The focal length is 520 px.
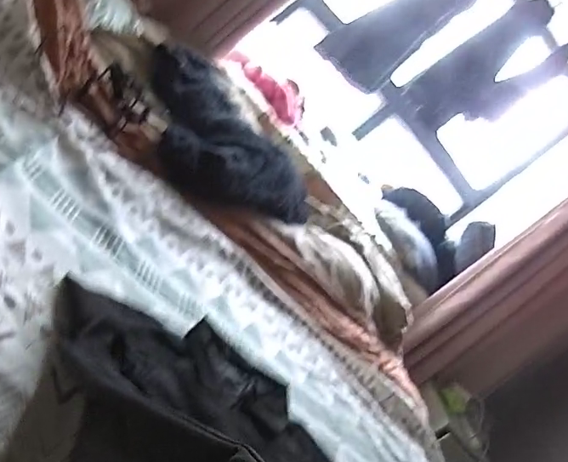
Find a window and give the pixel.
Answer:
[456,31]

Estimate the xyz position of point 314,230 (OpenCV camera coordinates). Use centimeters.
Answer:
(9.0, -0.3, 156.1)

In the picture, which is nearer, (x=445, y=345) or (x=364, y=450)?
(x=364, y=450)

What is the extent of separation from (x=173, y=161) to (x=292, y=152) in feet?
3.035

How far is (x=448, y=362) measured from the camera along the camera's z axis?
206.5 cm

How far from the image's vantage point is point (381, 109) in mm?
2823

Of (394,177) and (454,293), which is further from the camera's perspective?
(394,177)

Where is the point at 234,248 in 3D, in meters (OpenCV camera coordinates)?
(-0.100, 0.034, 1.053)

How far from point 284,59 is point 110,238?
6.291 feet

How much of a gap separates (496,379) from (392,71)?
146.2 cm

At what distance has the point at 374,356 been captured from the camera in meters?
1.328

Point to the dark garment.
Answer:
(184, 372)

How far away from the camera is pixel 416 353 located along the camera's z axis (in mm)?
2037

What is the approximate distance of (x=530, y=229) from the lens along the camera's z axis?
1.992 meters

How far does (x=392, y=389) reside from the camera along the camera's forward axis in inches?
49.36

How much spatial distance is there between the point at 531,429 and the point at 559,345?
0.453m

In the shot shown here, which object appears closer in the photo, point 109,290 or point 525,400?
point 109,290

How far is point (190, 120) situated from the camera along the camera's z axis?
1.277 m

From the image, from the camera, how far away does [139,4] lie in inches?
58.99
